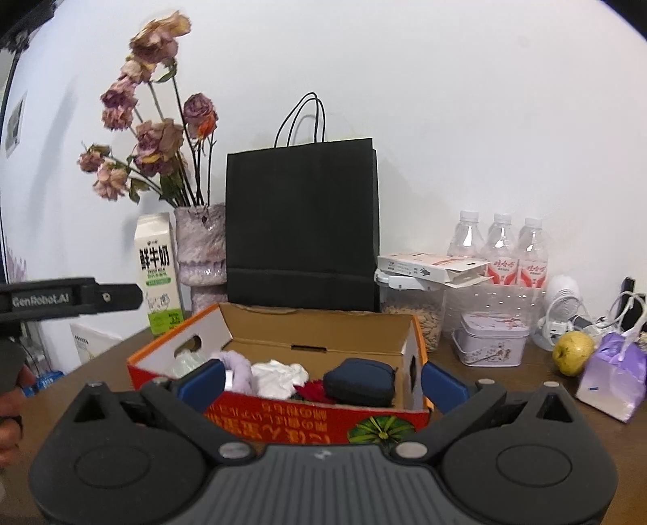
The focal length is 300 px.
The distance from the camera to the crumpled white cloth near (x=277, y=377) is 36 cm.
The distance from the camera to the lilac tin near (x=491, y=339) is 38 cm.
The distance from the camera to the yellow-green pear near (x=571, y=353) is 31 cm.
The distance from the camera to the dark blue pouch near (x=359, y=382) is 28 cm.
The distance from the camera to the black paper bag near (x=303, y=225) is 44 cm.
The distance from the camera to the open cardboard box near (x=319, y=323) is 46 cm.
